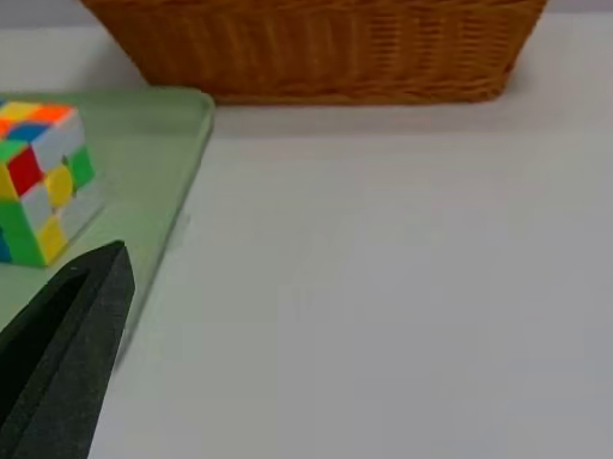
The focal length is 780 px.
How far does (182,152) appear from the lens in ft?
1.44

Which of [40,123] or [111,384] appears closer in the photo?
[111,384]

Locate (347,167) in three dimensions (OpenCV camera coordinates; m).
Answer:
(0.023, -0.032, 0.419)

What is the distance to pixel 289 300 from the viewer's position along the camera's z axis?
329 mm

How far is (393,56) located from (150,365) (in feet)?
0.80

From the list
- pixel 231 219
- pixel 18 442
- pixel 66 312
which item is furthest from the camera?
pixel 231 219

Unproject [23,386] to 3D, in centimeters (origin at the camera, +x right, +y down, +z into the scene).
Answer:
(-3.3, 1.8, 9.1)

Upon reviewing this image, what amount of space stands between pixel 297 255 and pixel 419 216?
64 mm

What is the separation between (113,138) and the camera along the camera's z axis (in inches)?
18.01

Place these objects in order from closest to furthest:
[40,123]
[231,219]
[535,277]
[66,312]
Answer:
[66,312], [535,277], [40,123], [231,219]

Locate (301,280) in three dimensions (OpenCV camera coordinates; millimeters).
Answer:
(-2, 23, 340)

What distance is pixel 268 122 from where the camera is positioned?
470 millimetres

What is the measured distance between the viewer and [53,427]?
0.291 feet

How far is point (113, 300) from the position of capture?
11.1cm

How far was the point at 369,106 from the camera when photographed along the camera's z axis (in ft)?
1.58

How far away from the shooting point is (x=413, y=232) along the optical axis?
1.192 feet

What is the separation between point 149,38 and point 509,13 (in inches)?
8.03

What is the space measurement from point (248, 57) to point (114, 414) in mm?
254

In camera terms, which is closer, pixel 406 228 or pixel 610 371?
pixel 610 371

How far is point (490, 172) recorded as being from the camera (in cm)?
40.5

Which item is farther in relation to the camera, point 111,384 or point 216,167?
point 216,167

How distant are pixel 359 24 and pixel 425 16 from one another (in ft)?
0.12

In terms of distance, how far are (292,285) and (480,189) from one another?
118 mm
